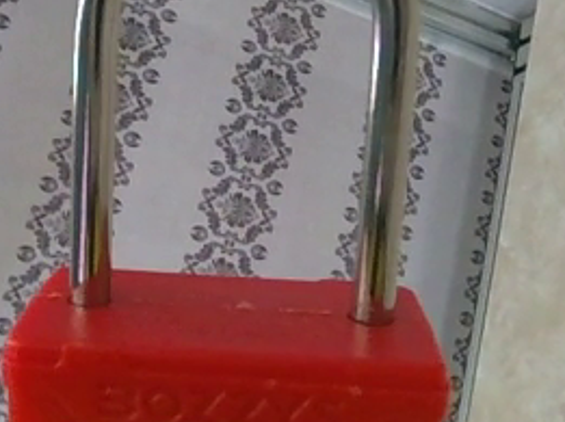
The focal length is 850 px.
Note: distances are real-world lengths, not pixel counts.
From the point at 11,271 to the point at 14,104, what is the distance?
138mm

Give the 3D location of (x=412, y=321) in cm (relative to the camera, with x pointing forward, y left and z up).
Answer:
(8.4, -1.2, -1.1)

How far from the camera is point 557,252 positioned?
66.3 centimetres

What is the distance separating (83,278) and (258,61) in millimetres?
707

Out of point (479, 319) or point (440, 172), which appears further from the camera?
point (440, 172)

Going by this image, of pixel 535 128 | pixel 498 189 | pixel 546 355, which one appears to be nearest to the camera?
pixel 546 355

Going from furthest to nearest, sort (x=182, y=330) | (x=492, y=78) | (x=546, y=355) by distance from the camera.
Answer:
(x=492, y=78) > (x=546, y=355) > (x=182, y=330)

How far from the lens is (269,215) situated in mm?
756

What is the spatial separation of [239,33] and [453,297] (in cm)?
31.3

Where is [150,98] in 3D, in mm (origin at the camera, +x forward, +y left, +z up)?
(729, 115, 98)

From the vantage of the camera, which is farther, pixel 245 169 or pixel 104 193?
pixel 245 169

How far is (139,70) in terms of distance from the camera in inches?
28.66

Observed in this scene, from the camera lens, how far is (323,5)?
0.81 meters

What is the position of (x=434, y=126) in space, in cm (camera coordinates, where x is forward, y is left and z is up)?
(83.5, -14.3, 8.1)

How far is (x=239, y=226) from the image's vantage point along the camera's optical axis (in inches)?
29.28

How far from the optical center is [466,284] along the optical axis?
820 mm

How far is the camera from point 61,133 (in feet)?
2.28

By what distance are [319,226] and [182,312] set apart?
0.69 metres

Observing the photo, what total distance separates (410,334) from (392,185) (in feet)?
0.05

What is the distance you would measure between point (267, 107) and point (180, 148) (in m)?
0.09

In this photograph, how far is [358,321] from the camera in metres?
0.08

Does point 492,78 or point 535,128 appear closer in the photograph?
point 535,128

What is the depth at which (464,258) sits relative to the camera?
824 mm
